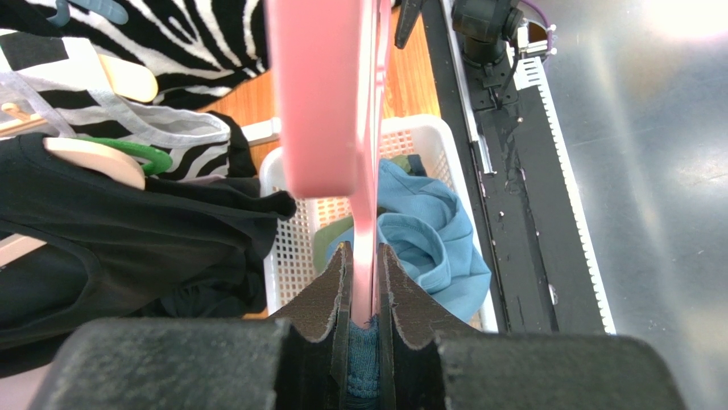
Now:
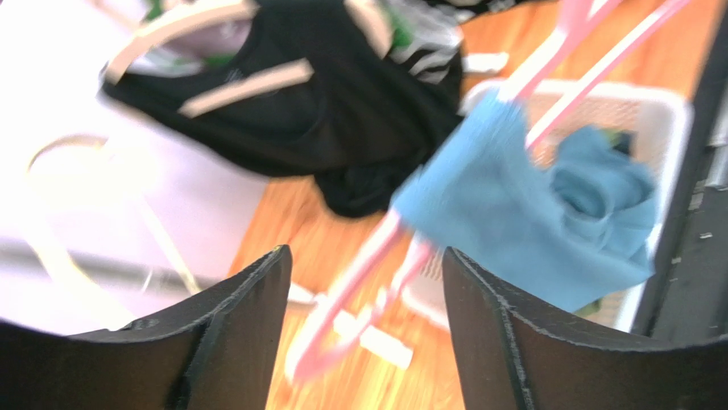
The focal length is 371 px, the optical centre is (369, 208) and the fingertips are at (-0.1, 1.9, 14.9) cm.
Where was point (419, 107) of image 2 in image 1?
[214, 218]
